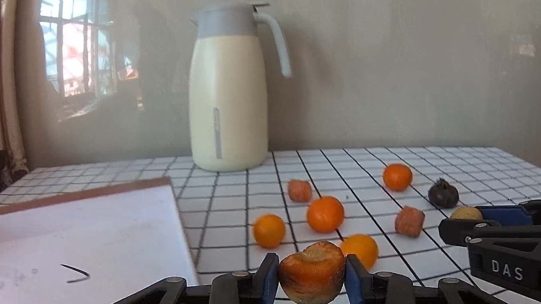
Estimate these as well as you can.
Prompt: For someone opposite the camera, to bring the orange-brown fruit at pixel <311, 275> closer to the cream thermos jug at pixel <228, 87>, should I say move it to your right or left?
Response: right

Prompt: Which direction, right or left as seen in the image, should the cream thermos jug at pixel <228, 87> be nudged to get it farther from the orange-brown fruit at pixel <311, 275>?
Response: left

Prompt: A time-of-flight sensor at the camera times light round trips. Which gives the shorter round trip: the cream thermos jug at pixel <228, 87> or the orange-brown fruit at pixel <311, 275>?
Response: the orange-brown fruit

